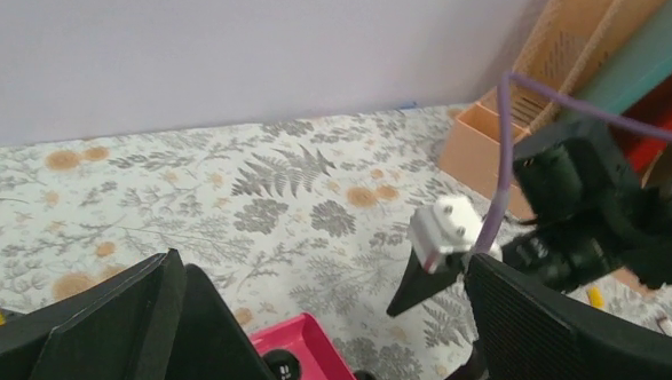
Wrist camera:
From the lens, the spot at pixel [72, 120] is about 0.63m away.
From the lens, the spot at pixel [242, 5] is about 0.61m away.
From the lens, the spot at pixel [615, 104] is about 0.62m away.
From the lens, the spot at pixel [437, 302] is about 0.56m away.
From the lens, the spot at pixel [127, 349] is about 0.11m away.
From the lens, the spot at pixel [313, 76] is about 0.73m away.
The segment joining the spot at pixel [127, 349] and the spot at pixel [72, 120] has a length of 0.62m.
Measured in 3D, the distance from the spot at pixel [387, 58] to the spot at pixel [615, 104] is 0.32m.
